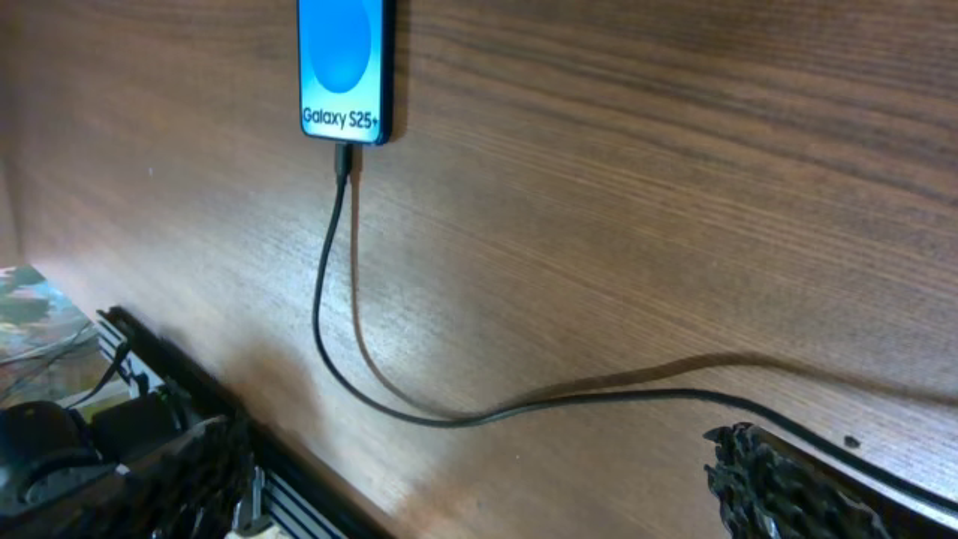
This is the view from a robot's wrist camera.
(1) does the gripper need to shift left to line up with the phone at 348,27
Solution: Yes
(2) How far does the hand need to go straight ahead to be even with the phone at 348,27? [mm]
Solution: About 229 millimetres
